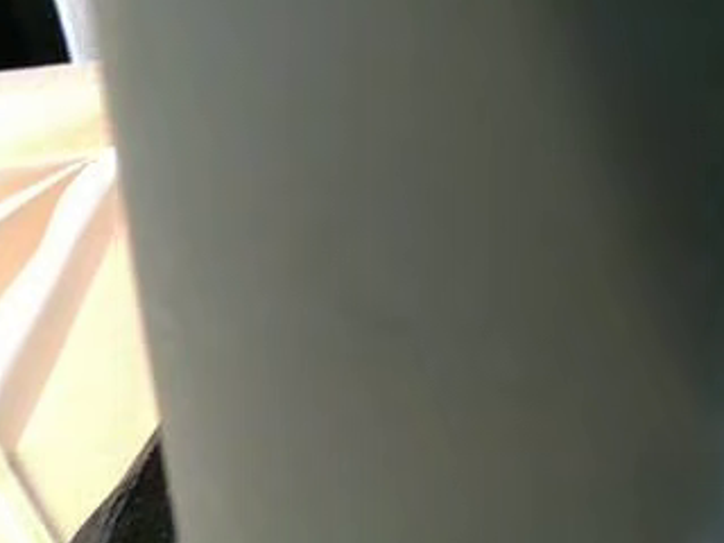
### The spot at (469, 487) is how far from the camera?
Roughly 44 millimetres from the viewpoint.

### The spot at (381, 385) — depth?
45 millimetres.

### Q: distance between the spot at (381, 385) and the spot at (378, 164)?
That's roughly 11 millimetres.

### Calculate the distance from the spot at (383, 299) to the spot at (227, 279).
Approximately 11 millimetres.

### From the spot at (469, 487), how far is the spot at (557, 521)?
My estimate is 4 millimetres.

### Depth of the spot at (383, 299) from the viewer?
Roughly 44 millimetres.

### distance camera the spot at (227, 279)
Maybe 52 millimetres.

